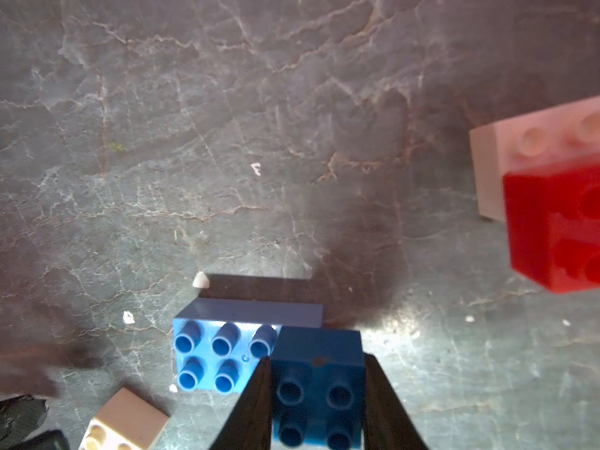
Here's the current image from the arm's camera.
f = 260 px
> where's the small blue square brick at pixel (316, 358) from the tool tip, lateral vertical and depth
0.1 cm right, 1.1 cm up, 0.2 cm back
